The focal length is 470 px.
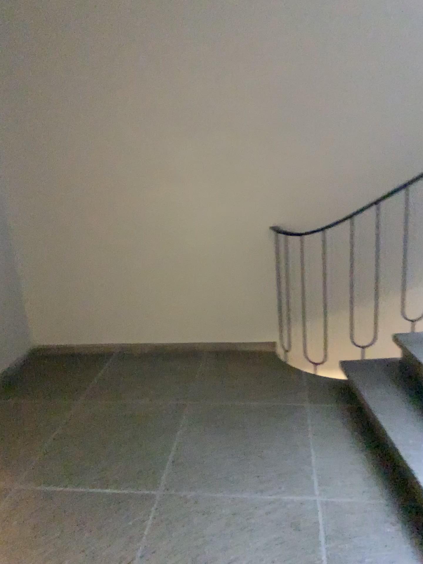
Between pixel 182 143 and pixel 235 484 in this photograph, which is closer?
pixel 235 484

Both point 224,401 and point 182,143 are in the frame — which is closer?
point 224,401

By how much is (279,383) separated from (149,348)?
3.41 feet

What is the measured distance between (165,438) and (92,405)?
1.94ft

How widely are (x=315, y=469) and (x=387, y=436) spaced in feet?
1.16

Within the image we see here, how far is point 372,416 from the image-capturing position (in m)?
2.23

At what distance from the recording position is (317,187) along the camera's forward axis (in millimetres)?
2975

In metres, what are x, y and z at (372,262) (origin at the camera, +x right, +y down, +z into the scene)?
(1.03, -0.09, 2.97)

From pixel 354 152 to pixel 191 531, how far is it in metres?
2.28

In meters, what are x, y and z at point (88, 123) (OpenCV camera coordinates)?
(-0.80, -1.00, 3.05)

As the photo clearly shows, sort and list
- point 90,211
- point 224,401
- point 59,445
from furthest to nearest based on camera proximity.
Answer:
point 90,211 → point 224,401 → point 59,445

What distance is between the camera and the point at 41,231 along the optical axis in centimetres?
330

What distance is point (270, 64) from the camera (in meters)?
2.81

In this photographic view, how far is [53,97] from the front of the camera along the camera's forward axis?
303 cm

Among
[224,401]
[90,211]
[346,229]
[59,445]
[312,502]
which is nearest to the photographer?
[312,502]

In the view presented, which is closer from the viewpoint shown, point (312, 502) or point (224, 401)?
point (312, 502)

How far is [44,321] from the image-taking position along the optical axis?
3.45m

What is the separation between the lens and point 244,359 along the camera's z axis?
10.6 feet

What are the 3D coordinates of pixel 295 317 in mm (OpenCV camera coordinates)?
(589, 288, 3234)

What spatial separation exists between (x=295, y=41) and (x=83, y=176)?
62.5 inches

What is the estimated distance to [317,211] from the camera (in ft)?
9.90

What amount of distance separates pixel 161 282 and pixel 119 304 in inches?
14.2

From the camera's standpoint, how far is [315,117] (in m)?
2.86
